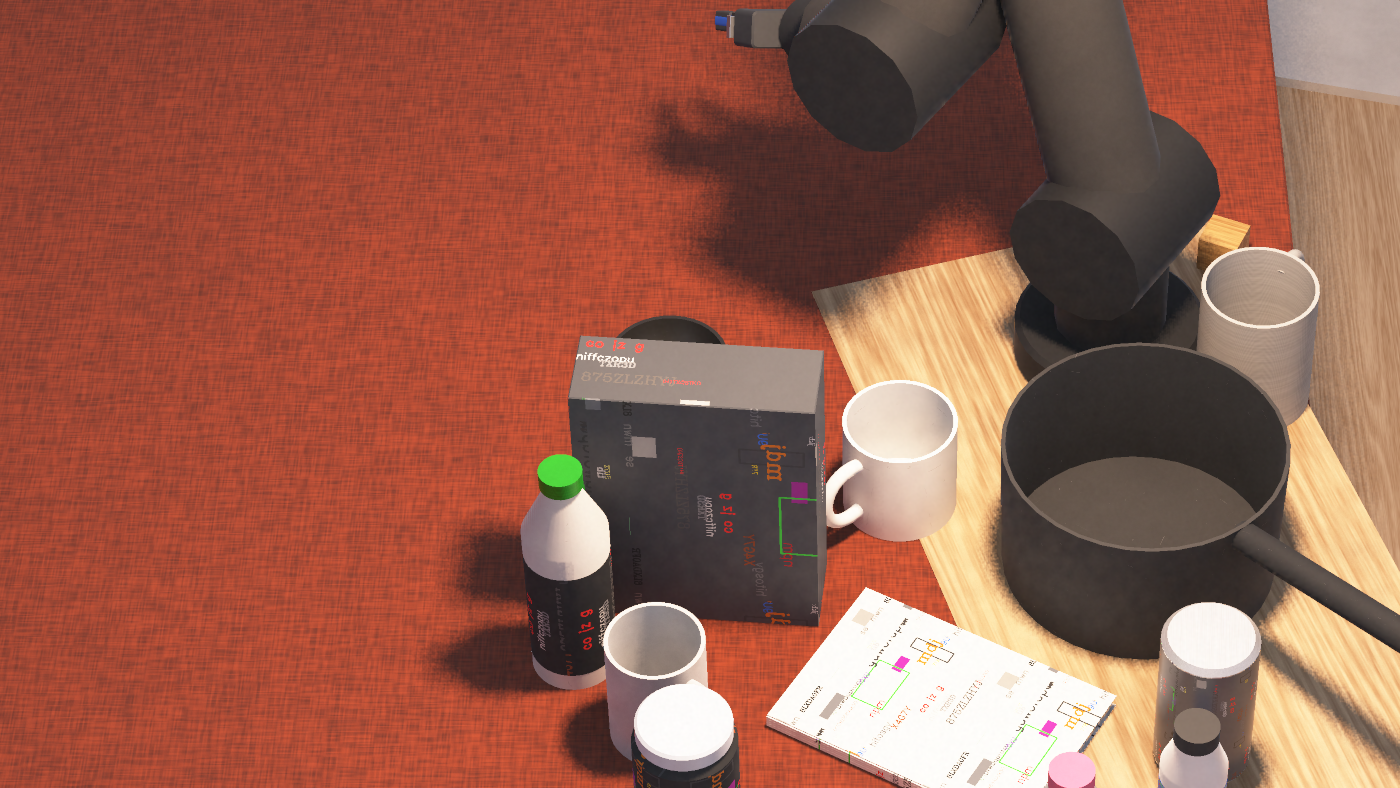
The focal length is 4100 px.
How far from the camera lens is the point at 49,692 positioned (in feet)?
9.399

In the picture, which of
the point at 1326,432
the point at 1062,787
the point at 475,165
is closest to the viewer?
the point at 1062,787

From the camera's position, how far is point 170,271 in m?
3.159

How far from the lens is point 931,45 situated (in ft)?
9.239

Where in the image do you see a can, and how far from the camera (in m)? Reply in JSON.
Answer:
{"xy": [1209, 676], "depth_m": 2.685}

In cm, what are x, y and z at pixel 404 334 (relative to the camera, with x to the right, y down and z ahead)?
(-22.4, -4.5, 310.3)

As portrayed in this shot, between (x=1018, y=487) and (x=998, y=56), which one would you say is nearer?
(x=1018, y=487)

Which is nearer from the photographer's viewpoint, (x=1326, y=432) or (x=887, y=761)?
(x=887, y=761)

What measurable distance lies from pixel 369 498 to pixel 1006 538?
46.9 cm

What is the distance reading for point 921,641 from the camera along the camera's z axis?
9.373 feet

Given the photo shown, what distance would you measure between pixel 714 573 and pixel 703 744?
230 millimetres

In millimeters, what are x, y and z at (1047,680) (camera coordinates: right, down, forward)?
(240, 198, 2828)

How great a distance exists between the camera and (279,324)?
3.115 meters

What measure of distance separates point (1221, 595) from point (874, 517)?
26.1 centimetres

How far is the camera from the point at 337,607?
2912 millimetres

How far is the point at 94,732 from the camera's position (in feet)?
9.311

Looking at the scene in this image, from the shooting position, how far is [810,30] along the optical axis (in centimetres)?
282.3

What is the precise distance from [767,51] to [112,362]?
0.602 m
